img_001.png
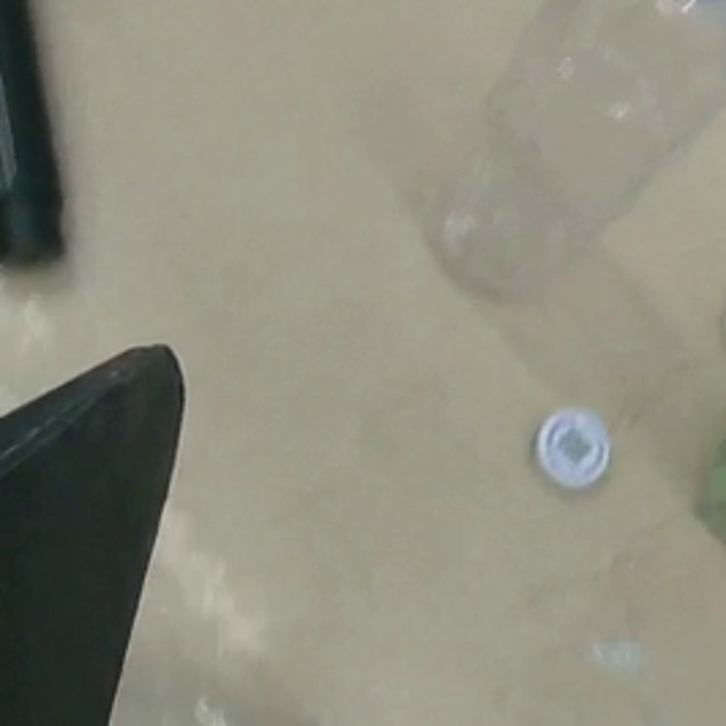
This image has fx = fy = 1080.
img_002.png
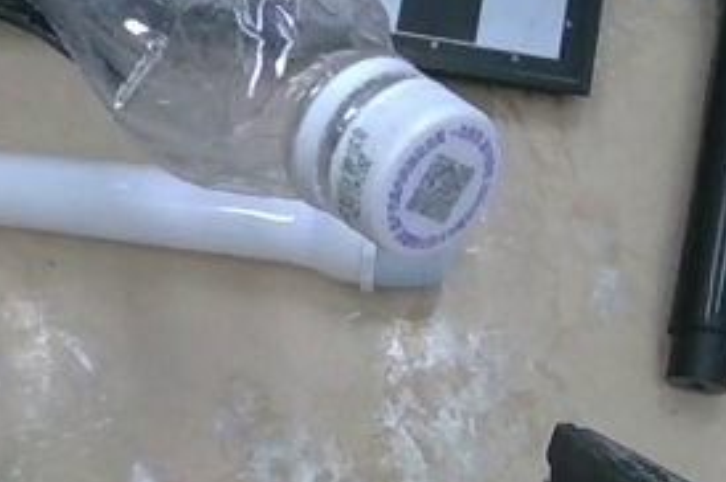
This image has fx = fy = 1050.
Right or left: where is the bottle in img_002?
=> left
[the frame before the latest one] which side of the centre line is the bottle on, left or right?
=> right
